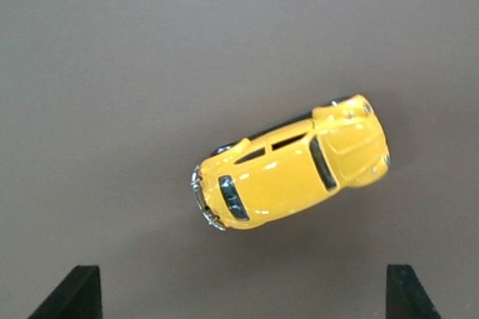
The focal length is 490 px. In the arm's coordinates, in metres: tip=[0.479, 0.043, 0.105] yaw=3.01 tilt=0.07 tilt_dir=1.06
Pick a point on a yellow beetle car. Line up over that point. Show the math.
Yellow beetle car: pixel (284, 169)
Going straight down, the gripper lands at: (259, 187)
Offset right in the image ≈ 0.013 m
Offset up in the image ≈ 0.009 m
Image right, in the arm's axes = (cos(yaw), sin(yaw)) = (cos(3.01), sin(3.01)) = (-0.991, 0.131)
Image up, in the arm's axes = (-sin(yaw), cos(yaw)) = (-0.131, -0.991)
Move = offset right × image right + offset up × image up = 0.013 × (-0.991, 0.131) + 0.009 × (-0.131, -0.991) = (-0.014, -0.007) m
Target = tip + move = (0.479, 0.043) + (-0.014, -0.007) = (0.465, 0.036) m
Distance to move = √((-0.014)² + (-0.007)²) = 0.016 m
Lined up already (within 0.02 m)? 0.016 < 0.02, so yes
